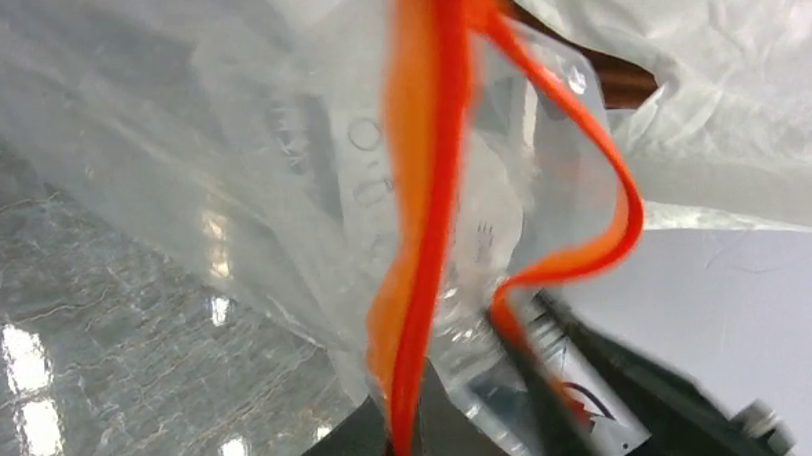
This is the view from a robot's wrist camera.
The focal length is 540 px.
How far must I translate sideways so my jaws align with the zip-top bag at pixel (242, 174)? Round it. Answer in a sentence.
It's 4 inches to the left.
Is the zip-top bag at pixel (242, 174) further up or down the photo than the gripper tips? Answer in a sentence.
The zip-top bag at pixel (242, 174) is further up in the photo.
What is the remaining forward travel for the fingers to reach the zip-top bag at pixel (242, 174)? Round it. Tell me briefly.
The zip-top bag at pixel (242, 174): 7 inches.
